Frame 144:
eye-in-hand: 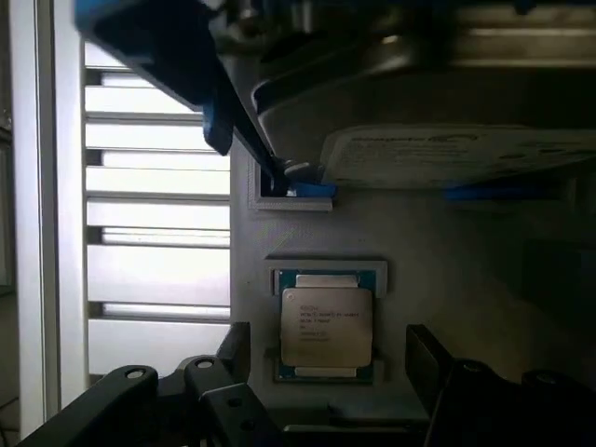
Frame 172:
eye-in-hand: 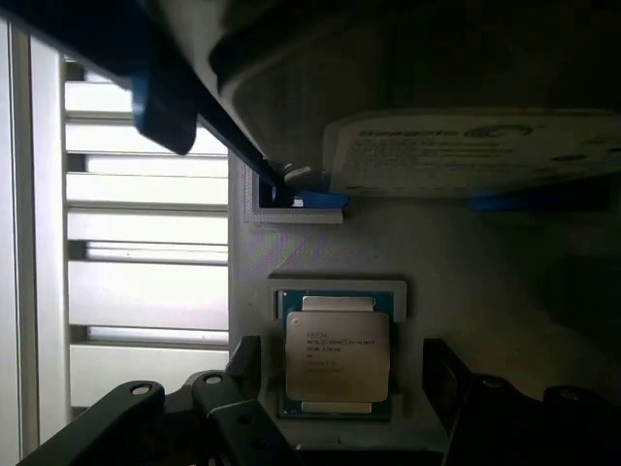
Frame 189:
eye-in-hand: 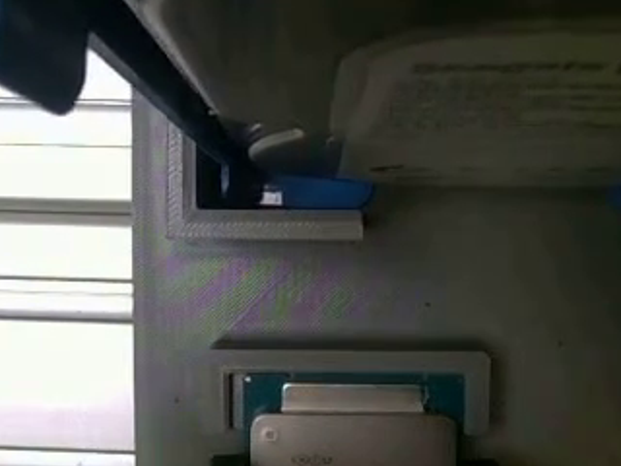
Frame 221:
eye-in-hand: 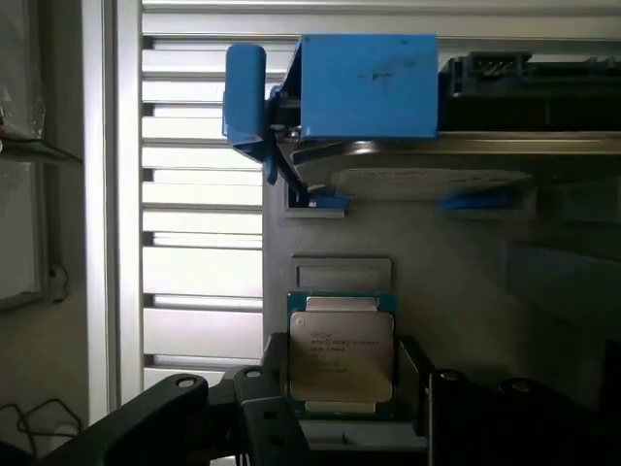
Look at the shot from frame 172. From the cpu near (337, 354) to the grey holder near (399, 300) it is 3 cm.
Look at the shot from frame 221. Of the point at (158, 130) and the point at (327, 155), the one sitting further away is the point at (158, 130).
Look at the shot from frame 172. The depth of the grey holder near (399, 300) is 16 cm.
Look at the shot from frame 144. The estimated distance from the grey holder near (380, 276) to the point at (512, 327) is 7 cm.
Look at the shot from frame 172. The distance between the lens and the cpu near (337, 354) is 15 cm.
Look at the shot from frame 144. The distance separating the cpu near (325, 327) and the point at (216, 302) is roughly 6 cm.
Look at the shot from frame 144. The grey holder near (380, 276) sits 17 cm from the camera.
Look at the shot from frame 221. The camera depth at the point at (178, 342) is 24 cm.
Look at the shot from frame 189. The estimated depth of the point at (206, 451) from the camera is 17 cm.
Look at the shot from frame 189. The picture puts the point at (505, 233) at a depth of 16 cm.
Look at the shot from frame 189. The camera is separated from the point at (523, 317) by 17 cm.
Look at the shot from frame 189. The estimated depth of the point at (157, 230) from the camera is 17 cm.
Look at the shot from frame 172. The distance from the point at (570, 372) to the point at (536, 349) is 2 cm.
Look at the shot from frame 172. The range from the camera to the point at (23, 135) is 17 cm.
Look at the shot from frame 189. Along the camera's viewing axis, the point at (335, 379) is 16 cm out.
